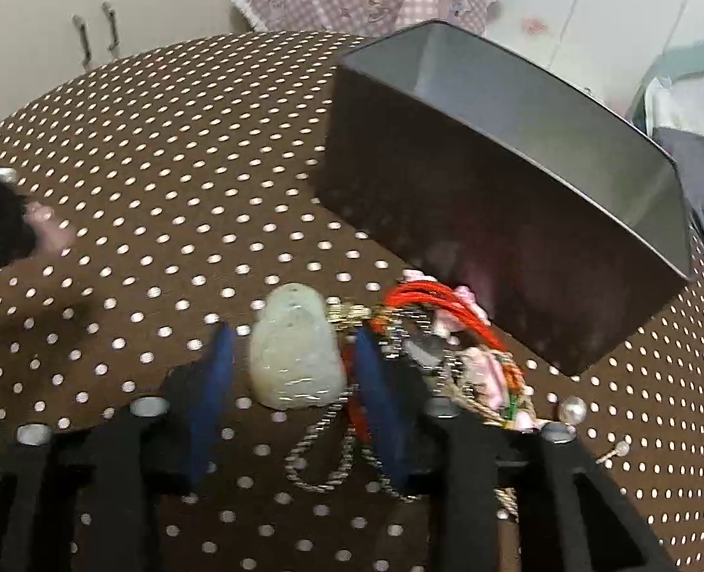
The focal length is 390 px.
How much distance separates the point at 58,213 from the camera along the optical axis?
0.448 feet

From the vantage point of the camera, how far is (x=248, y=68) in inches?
8.81

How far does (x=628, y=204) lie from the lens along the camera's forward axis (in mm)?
162

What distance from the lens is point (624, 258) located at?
9.8 cm

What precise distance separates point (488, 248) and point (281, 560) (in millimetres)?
115

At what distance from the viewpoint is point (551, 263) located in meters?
0.116

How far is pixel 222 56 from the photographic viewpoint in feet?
0.754

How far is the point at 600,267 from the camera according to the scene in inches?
4.14

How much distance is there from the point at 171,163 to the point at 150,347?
9.3 centimetres

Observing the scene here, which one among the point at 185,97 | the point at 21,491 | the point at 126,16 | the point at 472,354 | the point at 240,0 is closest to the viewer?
the point at 21,491

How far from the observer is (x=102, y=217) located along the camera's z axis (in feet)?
0.462

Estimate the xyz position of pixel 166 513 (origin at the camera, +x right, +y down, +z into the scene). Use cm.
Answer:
(-4.9, 6.7, 9.1)

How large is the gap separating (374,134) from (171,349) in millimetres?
97

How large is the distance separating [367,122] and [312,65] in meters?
0.153

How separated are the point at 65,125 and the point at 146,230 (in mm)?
107

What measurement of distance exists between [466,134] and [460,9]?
1.111 meters

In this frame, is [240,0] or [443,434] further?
[240,0]

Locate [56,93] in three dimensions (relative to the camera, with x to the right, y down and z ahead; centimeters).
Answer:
(-19.2, -12.3, 18.4)

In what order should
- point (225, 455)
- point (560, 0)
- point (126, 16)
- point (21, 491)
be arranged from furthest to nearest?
point (560, 0)
point (126, 16)
point (225, 455)
point (21, 491)

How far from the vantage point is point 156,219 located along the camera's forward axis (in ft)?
0.479

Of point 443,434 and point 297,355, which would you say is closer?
point 443,434

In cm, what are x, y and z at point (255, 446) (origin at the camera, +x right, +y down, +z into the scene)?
(-2.7, 4.8, 10.9)

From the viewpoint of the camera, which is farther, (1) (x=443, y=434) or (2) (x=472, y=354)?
(2) (x=472, y=354)
